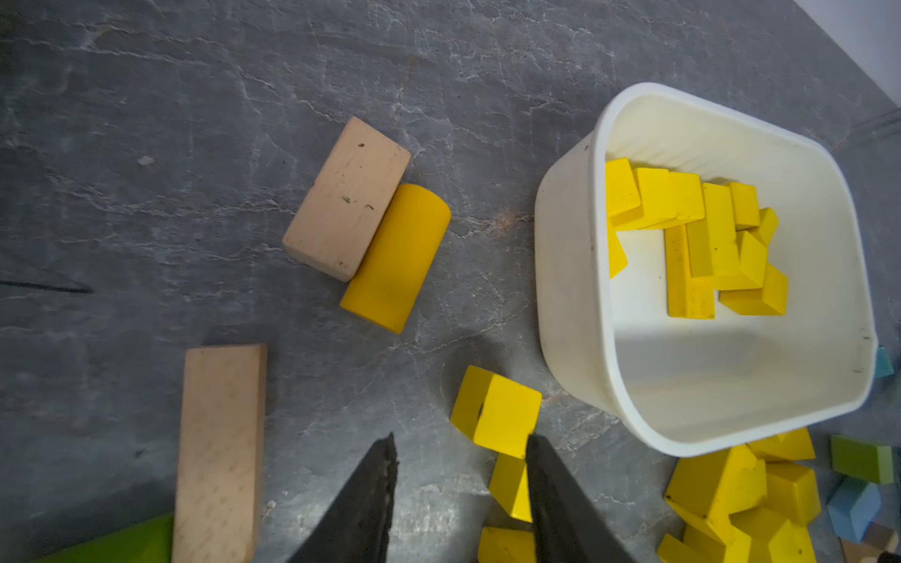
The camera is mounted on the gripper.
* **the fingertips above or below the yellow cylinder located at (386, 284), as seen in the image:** below
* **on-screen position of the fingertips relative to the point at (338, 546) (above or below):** above
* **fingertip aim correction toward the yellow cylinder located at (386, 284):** 2.9 centimetres left, 2.4 centimetres up
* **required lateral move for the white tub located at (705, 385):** right
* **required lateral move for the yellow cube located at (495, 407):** right
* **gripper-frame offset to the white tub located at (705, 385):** 17.8 centimetres right, 7.8 centimetres down, 10.5 centimetres forward
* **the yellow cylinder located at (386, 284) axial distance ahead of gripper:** 5.8 centimetres
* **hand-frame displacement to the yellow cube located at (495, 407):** 1.9 centimetres right, 2.7 centimetres down, 4.1 centimetres forward
